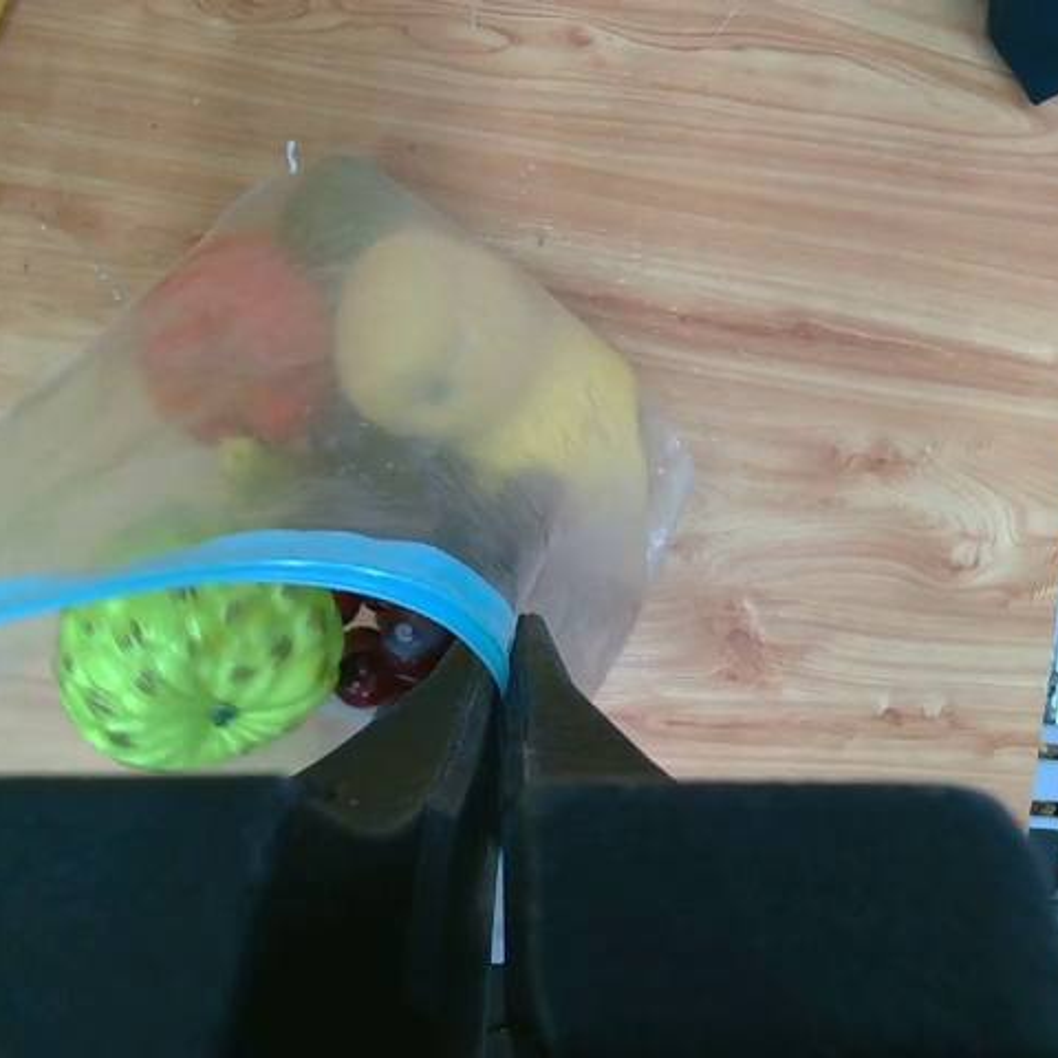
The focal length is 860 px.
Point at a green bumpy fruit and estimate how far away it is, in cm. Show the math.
Position in the image: (188, 677)
Edges: (62, 694), (340, 659)
Apparent span = sqrt((340 - 62)**2 + (694 - 659)**2) = 280 px
True span ~ 7.1 cm
Distance from the camera = focal length * true span / apparent span = 860 * 7.1 / 280 = 21.8 cm
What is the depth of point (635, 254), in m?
0.378
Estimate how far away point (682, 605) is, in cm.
39.0
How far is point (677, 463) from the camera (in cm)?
38.5
